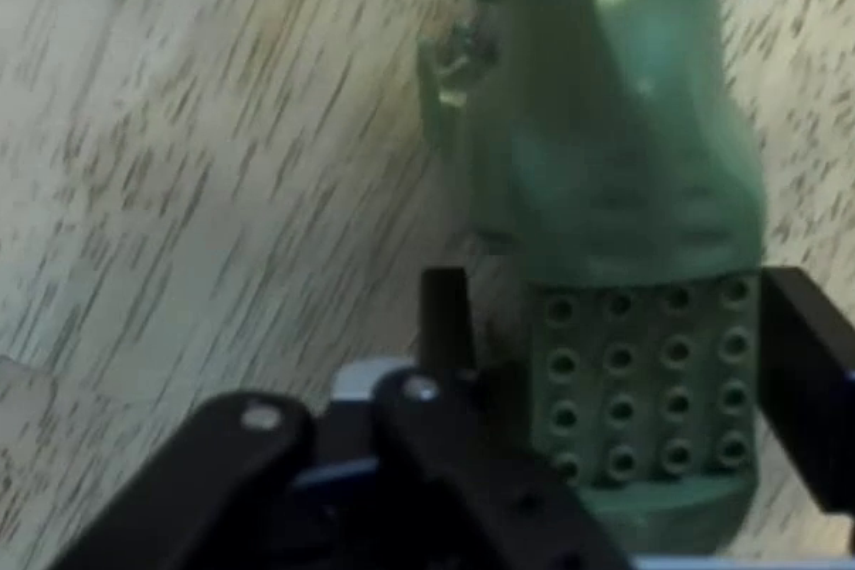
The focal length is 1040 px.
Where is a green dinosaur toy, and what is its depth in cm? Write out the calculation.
Position in the image: (582, 118)
Edge pixels: (462, 186), (752, 135)
Size in pixels = √((752 − 462)² + (186 − 135)²) = 294 px
Real size ≈ 3.9 cm
Depth = focal length × real size / size in pixels = 1040 × 3.9 / 294 = 13.8 cm
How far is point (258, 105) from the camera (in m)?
0.175
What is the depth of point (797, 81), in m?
0.184
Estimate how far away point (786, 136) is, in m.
0.187
